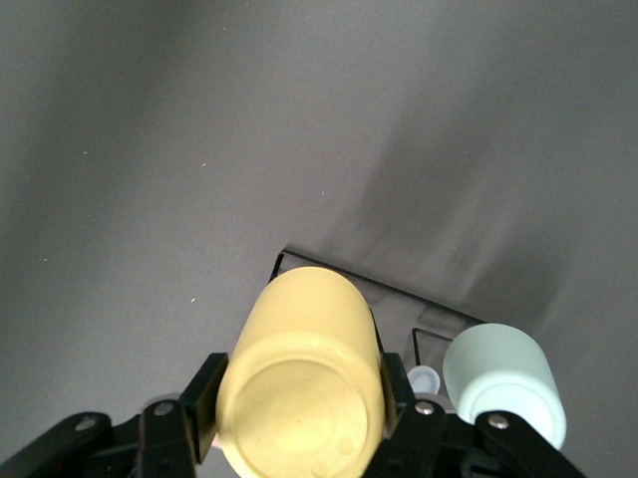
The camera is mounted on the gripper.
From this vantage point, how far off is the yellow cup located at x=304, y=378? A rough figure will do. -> 5 in
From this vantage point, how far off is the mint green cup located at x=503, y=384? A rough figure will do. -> 8 in
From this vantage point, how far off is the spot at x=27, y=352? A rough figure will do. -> 15 in
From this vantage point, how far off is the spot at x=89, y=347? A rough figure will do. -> 15 in
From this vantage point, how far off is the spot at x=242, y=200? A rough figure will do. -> 14 in
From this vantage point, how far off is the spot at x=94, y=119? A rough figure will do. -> 14 in
